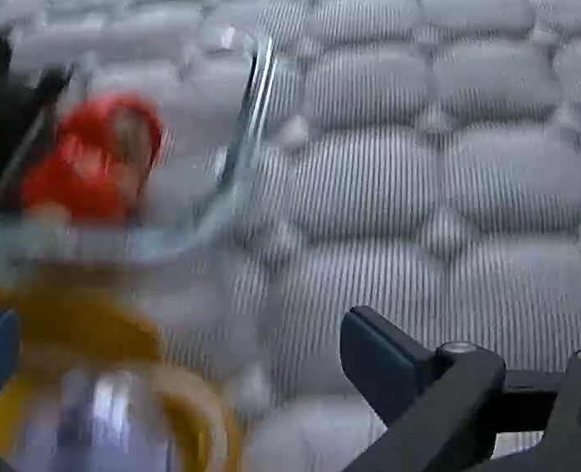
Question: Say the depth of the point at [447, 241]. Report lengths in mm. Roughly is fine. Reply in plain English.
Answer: The range from the camera to the point at [447, 241] is 249 mm.

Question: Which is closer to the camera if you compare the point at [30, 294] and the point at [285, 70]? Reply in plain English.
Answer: When the point at [30, 294] and the point at [285, 70] are compared by distance to the camera, the closer is the point at [30, 294].

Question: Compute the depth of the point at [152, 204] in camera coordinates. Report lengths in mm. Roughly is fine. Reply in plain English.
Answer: The estimated depth of the point at [152, 204] from the camera is 288 mm.

